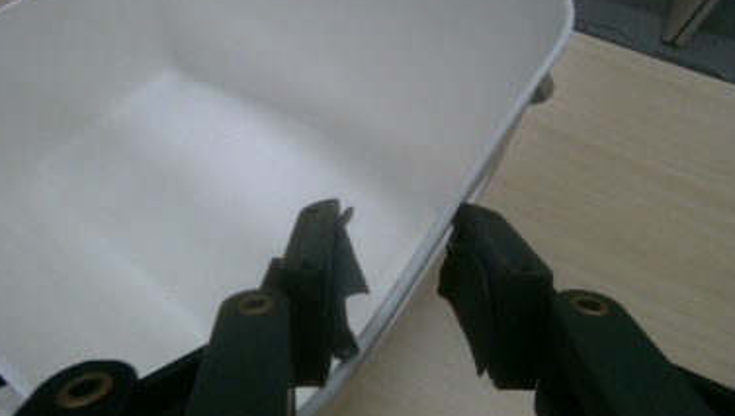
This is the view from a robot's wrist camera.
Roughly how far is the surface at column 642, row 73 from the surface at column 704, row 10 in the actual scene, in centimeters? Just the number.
129.0

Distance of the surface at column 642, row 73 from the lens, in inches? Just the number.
13.3

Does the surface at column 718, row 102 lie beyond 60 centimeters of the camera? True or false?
False.

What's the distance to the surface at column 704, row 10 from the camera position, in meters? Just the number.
1.260

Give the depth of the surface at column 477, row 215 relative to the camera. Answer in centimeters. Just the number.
9.2

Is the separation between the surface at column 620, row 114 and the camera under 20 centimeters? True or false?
False.

